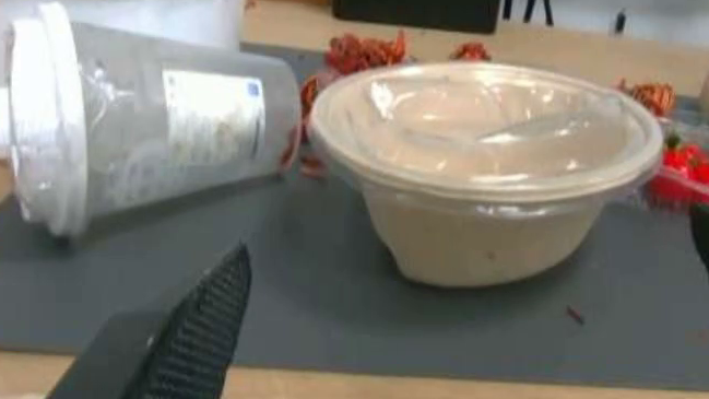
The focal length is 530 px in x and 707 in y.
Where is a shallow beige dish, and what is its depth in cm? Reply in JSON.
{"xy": [486, 165], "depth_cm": 25.4}
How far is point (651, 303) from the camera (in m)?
0.30
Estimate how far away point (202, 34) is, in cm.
34.8
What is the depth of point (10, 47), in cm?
25.5
